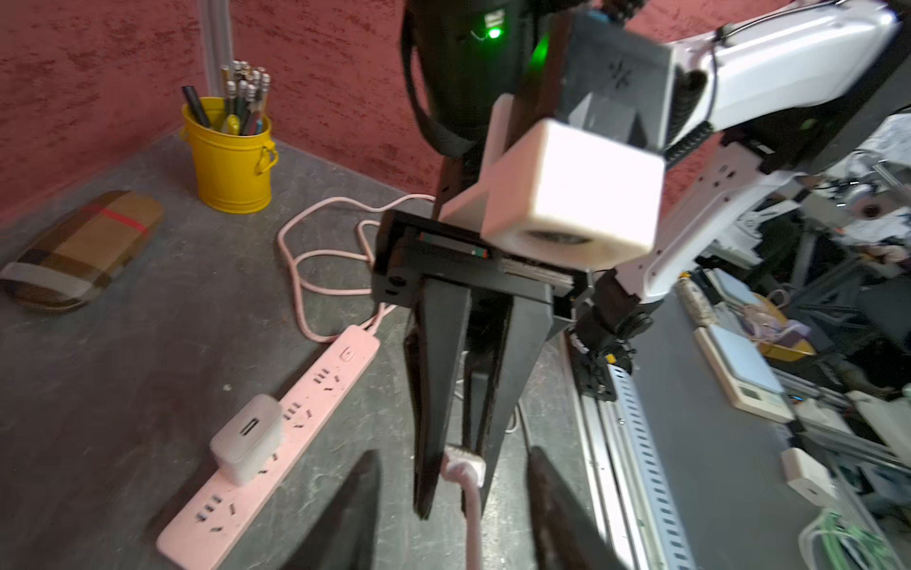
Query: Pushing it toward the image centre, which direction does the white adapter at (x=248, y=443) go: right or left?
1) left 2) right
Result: 2)
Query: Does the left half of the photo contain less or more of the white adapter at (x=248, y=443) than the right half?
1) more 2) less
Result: 1)
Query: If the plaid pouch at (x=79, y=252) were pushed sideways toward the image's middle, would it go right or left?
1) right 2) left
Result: 1)
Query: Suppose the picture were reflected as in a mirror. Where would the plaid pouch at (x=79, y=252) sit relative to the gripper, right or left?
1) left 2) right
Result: 2)
